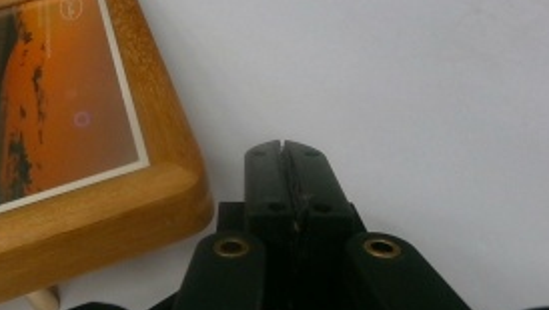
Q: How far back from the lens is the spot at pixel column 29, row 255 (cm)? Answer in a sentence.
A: The spot at pixel column 29, row 255 has a depth from the camera of 11 cm.
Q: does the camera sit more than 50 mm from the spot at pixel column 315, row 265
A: yes
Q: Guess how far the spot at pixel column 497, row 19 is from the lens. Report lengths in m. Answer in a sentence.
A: In this image, the depth of the spot at pixel column 497, row 19 is roughly 0.23 m.
